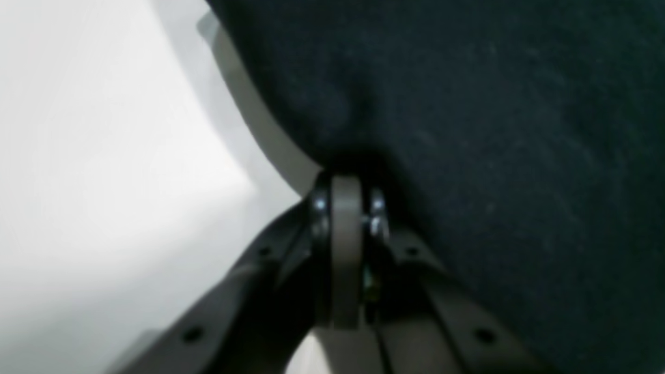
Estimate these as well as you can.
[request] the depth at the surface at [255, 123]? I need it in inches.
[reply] 5.1 in.
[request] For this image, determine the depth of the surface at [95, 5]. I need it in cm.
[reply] 12.8 cm.
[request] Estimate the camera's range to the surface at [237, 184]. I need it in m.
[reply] 0.127 m.
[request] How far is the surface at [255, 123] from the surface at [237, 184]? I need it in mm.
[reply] 22 mm.
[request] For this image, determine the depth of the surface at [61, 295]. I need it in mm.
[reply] 117 mm.
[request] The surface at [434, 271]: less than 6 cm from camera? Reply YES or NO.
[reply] NO.
